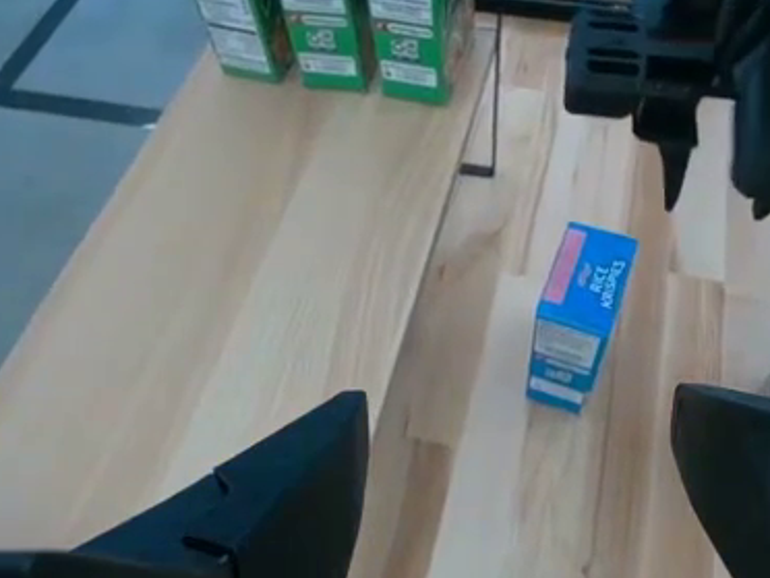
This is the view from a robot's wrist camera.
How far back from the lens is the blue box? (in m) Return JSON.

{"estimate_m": 0.378}

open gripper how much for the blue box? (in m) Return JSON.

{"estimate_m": 0.043}

